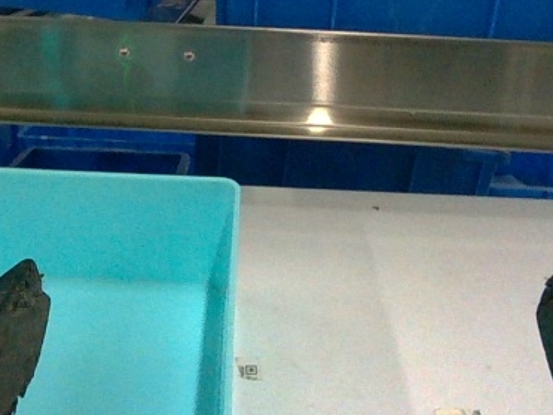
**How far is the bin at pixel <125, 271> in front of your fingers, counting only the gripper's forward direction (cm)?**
28.3cm.

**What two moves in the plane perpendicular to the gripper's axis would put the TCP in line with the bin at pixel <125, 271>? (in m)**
0.104m to the left and 0.252m down.

